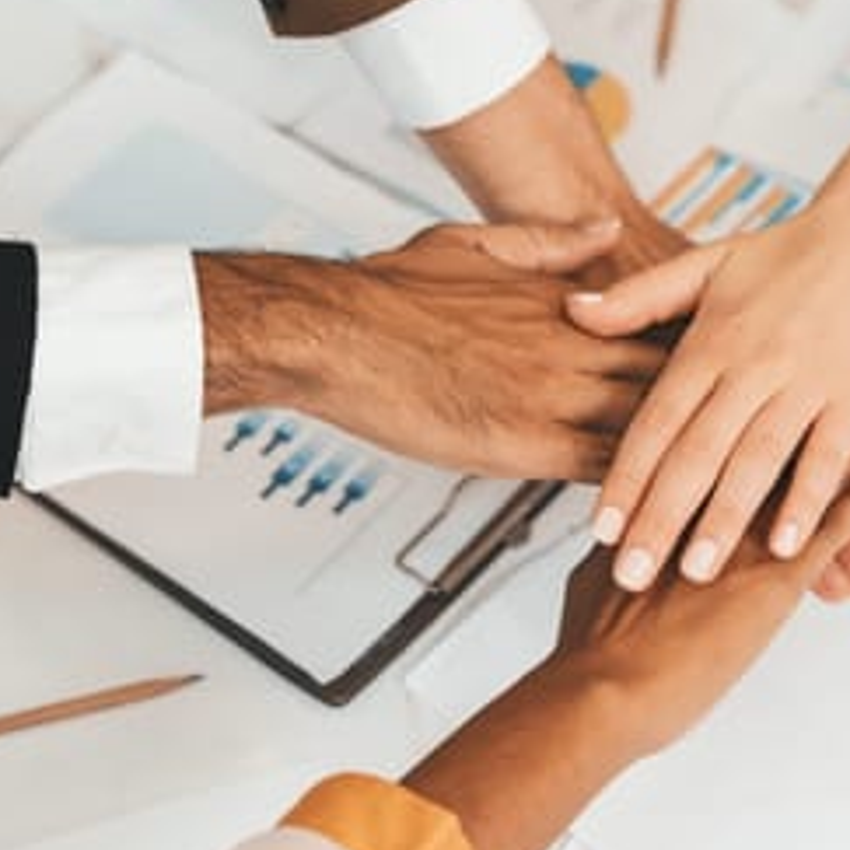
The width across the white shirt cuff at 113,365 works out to 2.7 inches.
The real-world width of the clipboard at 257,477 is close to 8.3 inches.
